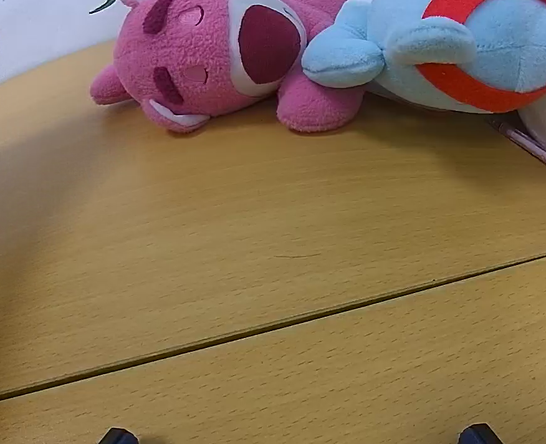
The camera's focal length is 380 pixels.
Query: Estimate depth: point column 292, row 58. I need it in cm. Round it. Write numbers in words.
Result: twenty-four centimetres
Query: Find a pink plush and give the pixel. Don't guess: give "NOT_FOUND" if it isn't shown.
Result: column 208, row 53
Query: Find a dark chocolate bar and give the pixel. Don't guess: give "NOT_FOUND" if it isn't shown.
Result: NOT_FOUND
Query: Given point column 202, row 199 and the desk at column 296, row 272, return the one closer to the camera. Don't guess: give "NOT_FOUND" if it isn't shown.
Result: the desk at column 296, row 272
